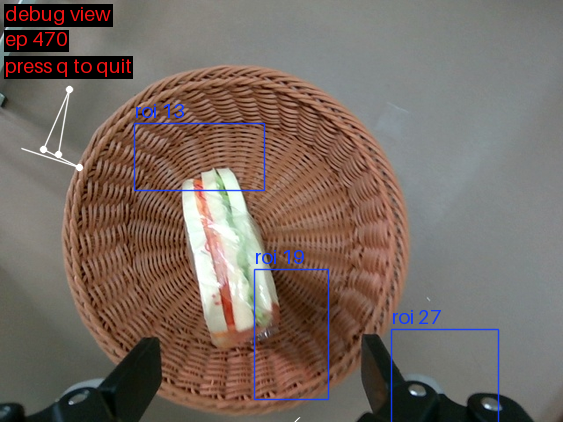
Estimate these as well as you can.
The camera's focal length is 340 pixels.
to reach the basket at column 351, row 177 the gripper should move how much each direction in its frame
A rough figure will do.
Right: 7 cm, up: 6 cm, forward: 15 cm
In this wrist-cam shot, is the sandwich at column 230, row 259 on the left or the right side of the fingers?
Left
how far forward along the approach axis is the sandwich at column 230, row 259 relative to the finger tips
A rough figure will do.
8 cm
